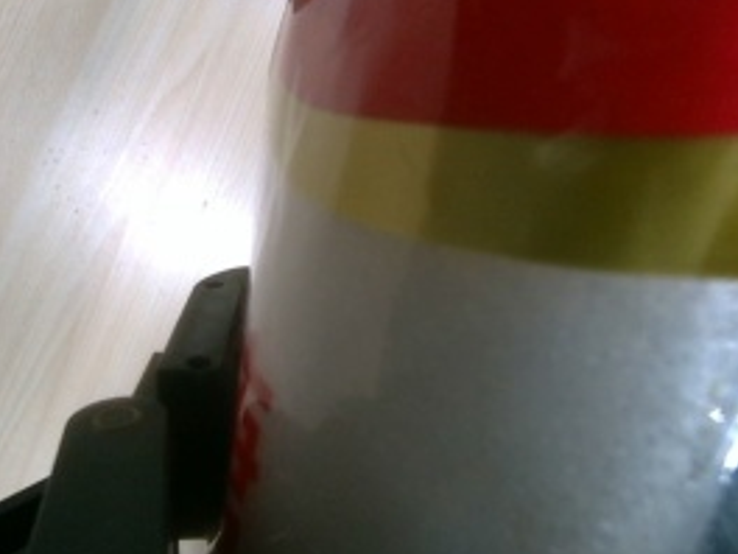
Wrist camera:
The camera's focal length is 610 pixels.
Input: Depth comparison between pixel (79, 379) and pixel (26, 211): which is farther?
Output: Pixel (79, 379).
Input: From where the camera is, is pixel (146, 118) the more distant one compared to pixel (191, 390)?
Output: Yes.
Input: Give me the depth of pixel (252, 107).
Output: 35.1 cm.
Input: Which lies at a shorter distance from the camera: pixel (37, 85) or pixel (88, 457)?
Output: Pixel (88, 457).
